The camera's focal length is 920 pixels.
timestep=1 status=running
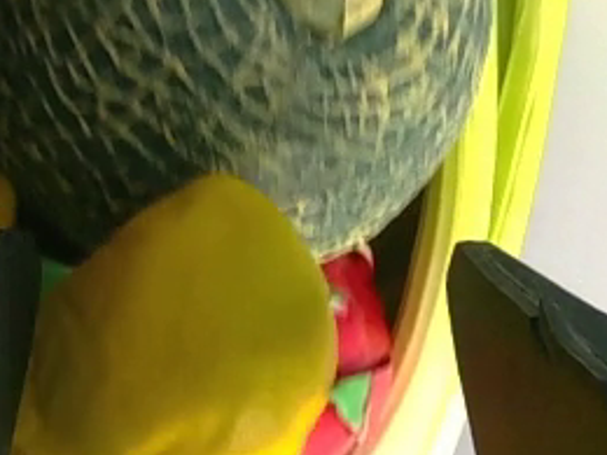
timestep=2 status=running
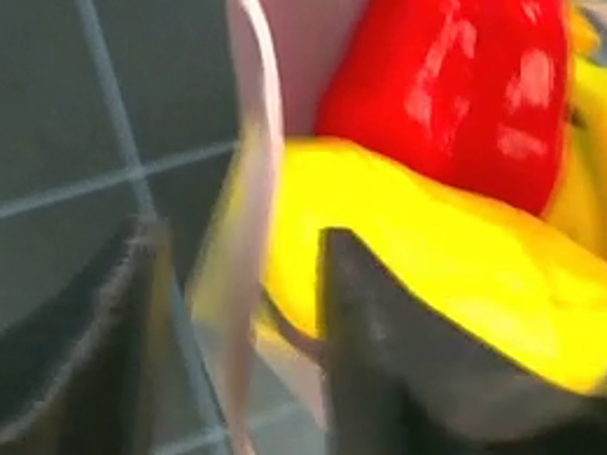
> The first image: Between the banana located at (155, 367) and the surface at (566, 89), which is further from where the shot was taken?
the surface at (566, 89)
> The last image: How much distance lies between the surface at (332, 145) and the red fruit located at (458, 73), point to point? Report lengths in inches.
about 1.5 in
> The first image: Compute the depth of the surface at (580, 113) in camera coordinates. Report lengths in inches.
about 12.3 in
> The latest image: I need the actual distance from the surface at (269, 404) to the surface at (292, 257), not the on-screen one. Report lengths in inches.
about 6.5 in
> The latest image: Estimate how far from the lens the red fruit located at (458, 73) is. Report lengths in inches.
about 9.3 in
